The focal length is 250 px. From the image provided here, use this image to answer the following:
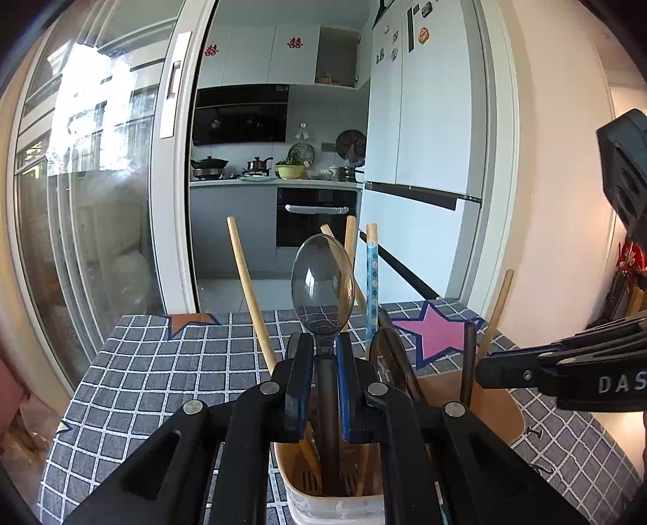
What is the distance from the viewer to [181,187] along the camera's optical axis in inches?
13.72

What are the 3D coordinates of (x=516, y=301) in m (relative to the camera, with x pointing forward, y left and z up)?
(0.449, -0.436, -0.057)

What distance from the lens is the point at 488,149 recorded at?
469 millimetres

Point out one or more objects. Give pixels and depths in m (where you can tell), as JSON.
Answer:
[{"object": "beige utensil holder", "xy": [497, 408], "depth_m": 0.130}, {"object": "glass sliding door", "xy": [101, 226]}, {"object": "dark see-through spoon", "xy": [322, 283]}]

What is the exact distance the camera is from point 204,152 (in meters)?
1.876

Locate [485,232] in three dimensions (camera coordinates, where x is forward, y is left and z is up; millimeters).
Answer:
(544, -410, 115)

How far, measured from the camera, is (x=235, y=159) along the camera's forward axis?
1956mm

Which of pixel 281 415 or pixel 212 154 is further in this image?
pixel 212 154

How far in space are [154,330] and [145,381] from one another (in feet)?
0.432

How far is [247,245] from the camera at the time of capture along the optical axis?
71.55 inches

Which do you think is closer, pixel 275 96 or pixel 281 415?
pixel 281 415

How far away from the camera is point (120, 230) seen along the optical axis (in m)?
0.411

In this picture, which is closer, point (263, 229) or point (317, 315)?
point (317, 315)

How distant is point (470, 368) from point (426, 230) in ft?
2.104

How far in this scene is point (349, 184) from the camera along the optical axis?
1.775 m

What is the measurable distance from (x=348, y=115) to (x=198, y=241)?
5.743 feet

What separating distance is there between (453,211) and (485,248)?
15.2 cm

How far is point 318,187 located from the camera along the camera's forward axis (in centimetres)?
175.8
